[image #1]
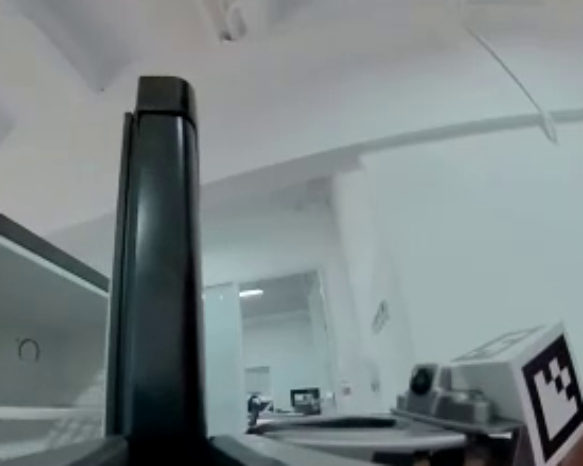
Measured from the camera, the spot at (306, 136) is 1.8 m away.
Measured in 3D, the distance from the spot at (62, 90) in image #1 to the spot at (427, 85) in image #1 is 3.0 m.
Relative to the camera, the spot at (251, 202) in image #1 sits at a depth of 4.0 m.
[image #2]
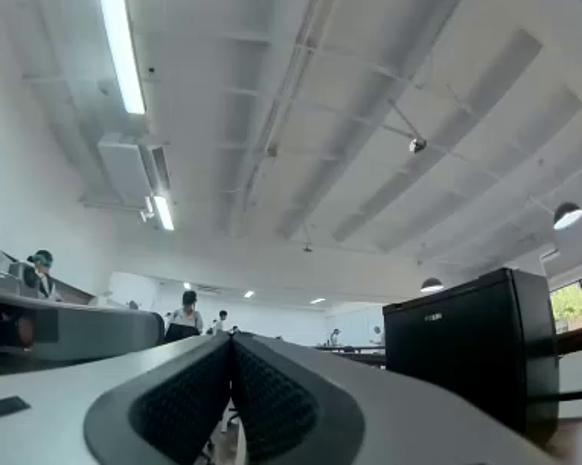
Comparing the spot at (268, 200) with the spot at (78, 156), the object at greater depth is the spot at (268, 200).
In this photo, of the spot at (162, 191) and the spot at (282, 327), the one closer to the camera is the spot at (162, 191).
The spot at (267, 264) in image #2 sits 5.8 m from the camera.
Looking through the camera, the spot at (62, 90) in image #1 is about 2.5 m away.
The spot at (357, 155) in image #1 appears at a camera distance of 1.8 m.
